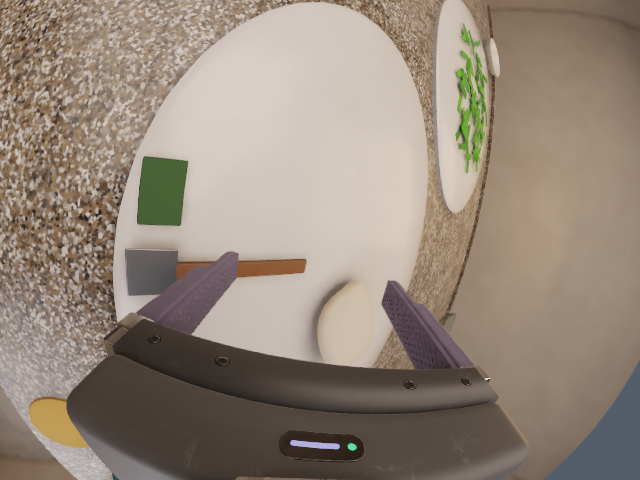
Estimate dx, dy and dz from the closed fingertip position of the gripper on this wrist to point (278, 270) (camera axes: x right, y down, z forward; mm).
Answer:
(-50, 8, 126)

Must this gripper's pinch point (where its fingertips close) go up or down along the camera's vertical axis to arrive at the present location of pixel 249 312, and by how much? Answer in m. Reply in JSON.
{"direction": "down", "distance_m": 0.068}

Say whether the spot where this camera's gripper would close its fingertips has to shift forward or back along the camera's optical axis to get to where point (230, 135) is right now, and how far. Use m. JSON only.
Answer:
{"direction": "forward", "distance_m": 0.038}

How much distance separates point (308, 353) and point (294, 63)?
1.584 ft

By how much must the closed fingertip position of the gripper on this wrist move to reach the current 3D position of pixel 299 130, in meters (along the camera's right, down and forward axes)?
(-0.020, -0.176, 0.092)

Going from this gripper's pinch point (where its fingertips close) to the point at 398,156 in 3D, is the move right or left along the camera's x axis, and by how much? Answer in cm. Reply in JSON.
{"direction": "right", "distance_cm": 16.2}

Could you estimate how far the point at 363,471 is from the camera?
1.37 inches

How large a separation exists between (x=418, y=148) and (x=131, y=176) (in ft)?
1.748

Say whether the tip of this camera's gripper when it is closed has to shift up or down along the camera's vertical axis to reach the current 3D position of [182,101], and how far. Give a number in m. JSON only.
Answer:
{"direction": "up", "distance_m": 0.176}

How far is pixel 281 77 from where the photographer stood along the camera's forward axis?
10.11 inches

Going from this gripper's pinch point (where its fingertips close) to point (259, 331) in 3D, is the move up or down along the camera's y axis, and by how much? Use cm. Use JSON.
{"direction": "down", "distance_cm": 10.5}

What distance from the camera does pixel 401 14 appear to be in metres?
0.376

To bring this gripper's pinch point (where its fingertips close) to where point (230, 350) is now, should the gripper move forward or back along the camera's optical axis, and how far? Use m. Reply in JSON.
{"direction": "back", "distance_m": 0.137}

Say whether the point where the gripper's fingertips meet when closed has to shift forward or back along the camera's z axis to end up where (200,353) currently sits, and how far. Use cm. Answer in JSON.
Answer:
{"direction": "back", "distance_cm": 14.2}

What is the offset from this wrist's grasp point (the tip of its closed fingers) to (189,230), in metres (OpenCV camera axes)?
(-0.136, -0.044, 0.039)

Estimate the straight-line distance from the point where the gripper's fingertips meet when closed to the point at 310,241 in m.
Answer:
0.163

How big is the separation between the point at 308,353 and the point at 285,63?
48.1 cm

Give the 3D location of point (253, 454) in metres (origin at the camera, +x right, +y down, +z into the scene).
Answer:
(-0.014, 0.044, 0.036)

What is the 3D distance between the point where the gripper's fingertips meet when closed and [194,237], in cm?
14.5

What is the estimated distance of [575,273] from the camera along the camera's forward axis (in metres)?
1.096
